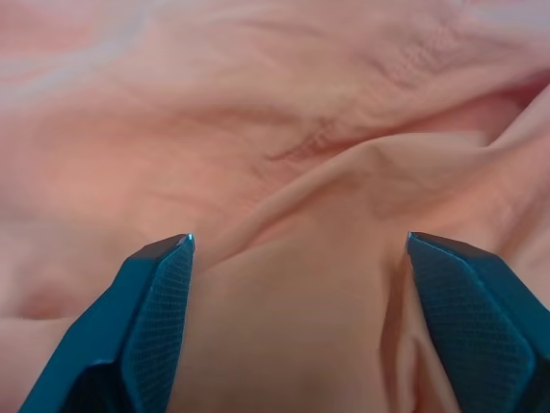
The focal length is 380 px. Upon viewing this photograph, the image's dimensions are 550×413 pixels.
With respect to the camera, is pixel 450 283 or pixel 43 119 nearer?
pixel 450 283

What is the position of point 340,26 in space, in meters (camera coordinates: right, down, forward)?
(0.021, -0.058, 0.123)

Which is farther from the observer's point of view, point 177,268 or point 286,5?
point 286,5

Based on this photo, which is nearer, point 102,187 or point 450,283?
point 450,283

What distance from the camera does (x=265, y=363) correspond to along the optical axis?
0.088 m

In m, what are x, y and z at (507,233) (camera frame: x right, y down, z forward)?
(0.067, 0.008, 0.110)

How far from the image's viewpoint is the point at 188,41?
0.403 feet

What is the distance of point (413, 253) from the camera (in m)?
0.099

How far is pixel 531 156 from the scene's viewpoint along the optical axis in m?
0.113

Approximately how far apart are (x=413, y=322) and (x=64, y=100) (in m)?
0.116

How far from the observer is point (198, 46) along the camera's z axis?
122mm

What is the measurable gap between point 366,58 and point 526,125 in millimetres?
52

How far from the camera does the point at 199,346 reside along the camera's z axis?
8.9 cm

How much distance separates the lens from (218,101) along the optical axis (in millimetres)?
117

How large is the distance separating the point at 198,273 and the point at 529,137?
10.5 cm

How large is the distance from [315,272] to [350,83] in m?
0.060

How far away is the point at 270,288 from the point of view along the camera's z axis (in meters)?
0.100

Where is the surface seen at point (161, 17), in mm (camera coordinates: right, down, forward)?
(-38, -64, 127)

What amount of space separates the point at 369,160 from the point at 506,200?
0.138 ft

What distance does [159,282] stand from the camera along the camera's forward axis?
7.5 cm

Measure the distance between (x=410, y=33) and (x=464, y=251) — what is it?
75 mm
